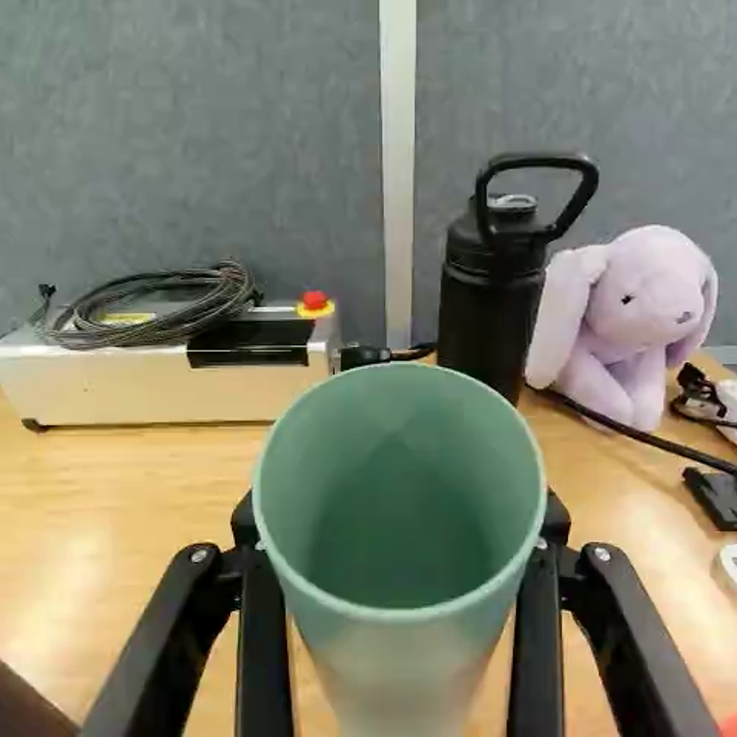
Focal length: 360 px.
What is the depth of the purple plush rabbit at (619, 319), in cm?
36.9
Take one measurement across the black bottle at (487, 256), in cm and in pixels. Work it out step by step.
Real size ≈ 7.0 cm
Opposite edges: (447, 241), (544, 278)
Apparent size = sqrt((544 - 447)^2 + (278 - 241)^2) = 104 px
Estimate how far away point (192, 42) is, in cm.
40.3
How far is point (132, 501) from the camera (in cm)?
33.8
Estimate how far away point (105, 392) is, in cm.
39.0
